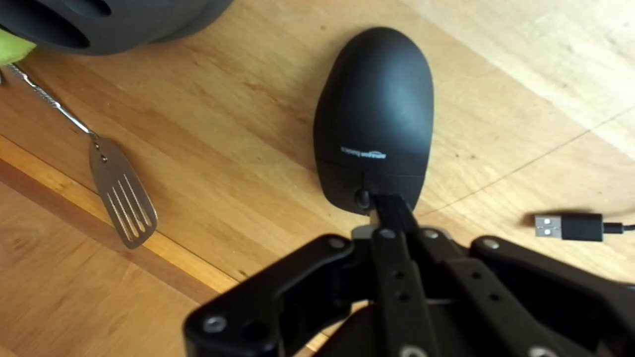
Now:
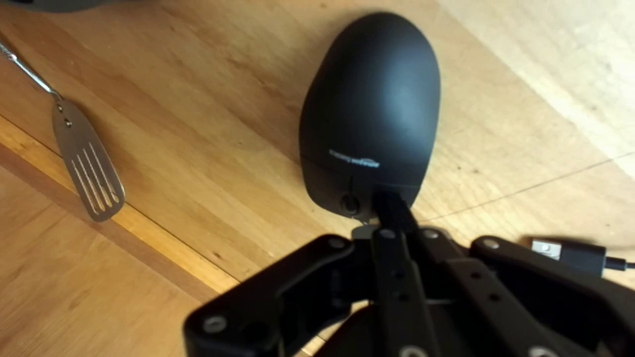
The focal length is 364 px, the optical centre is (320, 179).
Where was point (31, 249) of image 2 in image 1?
[71, 281]
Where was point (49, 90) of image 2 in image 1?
[87, 131]
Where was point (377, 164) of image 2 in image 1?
[384, 156]
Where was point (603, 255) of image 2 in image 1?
[600, 222]
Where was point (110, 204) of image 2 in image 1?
[143, 229]
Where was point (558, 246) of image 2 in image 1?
[559, 218]
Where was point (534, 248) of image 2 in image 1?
[536, 225]
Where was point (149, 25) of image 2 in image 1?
[175, 62]
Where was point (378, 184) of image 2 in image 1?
[386, 175]
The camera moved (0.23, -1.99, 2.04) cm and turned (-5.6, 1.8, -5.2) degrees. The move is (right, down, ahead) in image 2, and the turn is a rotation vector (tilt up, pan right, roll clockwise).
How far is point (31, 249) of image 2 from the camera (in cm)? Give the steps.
In image 1: (71, 281)
Lens distortion: small
Corrected for the turn = (71, 281) rotated by (5.6, -1.8, 5.2) degrees = (52, 222)
Parallax in y = 222 - 249 = -27 px
Pixels from centre = 222 - 179 = 43 px
Depth = (focal length · move down - pixels from centre · move ahead) / parallax = (364 · (-1.99) - 43 · 2.04) / (-27) = (-724.36 - 87.72) / (-27) = -812.08 / (-27) = 30.1 cm
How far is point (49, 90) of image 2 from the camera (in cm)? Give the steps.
In image 1: (87, 131)
Lens distortion: small
Corrected for the turn = (87, 131) rotated by (5.6, -1.8, 5.2) degrees = (73, 70)
Parallax in x = 73 - 49 = 24 px
Pixels from centre = 73 - 320 = -247 px
Depth = (focal length · move right - pixels from centre · move ahead) / parallax = (364 · 0.23 - (-247) · 2.04) / 24 = (83.72 - (-503.88)) / 24 = 587.6 / 24 = 24.5 cm
